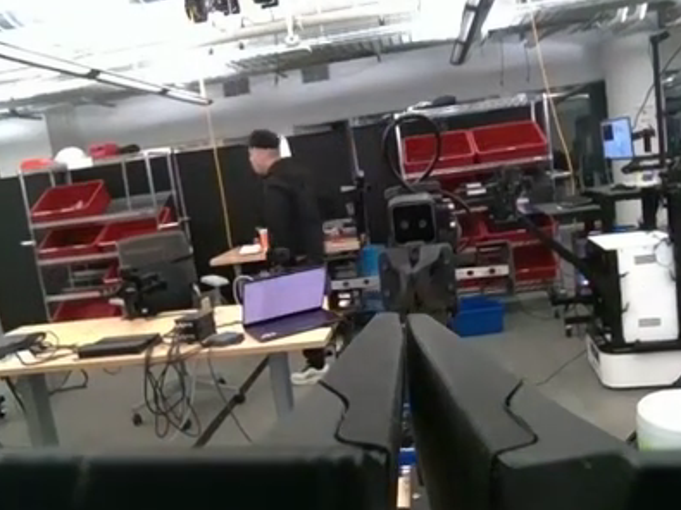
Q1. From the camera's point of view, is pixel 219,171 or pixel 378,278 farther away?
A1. Pixel 219,171

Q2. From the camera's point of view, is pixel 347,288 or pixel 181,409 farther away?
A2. Pixel 181,409

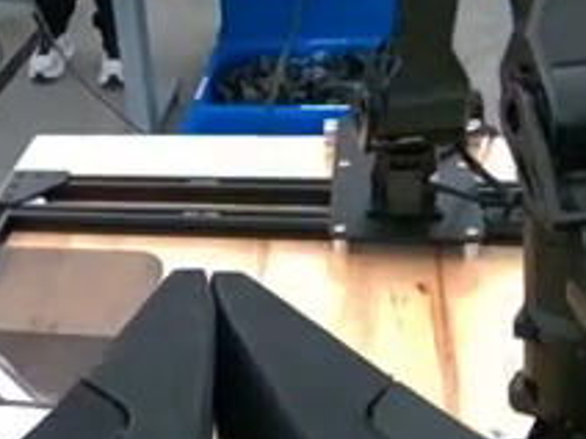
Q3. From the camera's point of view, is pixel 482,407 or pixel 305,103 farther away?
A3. Pixel 305,103

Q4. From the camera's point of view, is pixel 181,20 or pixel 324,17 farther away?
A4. Pixel 181,20

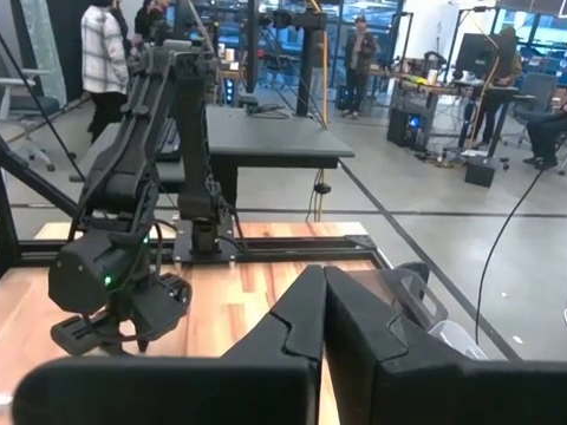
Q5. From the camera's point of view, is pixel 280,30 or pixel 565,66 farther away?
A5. Pixel 565,66

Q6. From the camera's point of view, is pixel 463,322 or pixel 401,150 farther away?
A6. Pixel 401,150

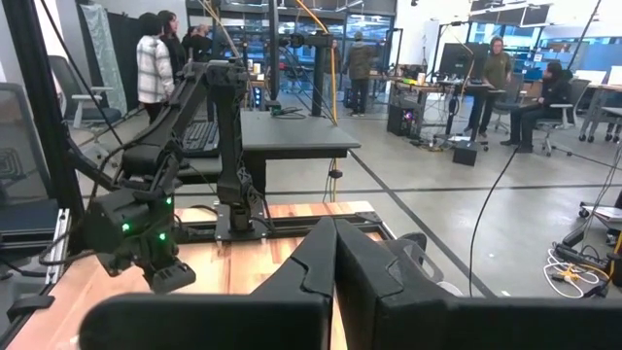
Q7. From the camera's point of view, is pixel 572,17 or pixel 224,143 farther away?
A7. Pixel 572,17

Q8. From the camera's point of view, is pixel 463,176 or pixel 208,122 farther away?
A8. Pixel 463,176

